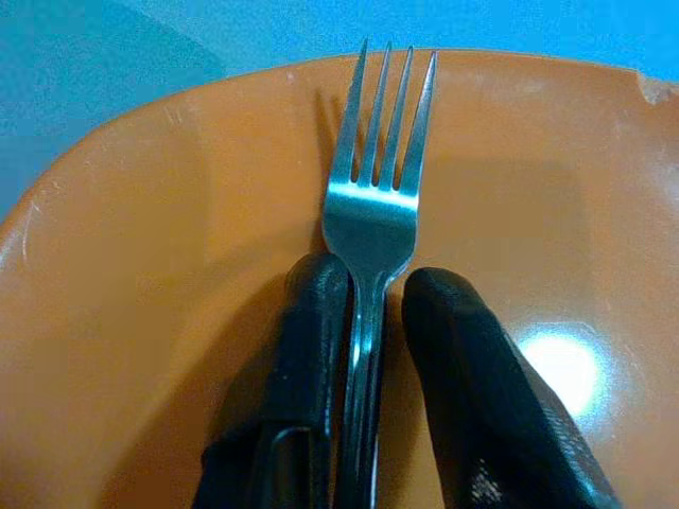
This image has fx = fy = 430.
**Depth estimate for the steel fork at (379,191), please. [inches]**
4.4

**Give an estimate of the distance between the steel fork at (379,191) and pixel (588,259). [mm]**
60

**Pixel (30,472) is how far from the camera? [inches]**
3.3

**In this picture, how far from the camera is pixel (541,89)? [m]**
0.128

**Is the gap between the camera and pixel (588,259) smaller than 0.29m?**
yep

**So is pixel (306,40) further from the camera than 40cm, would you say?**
nope

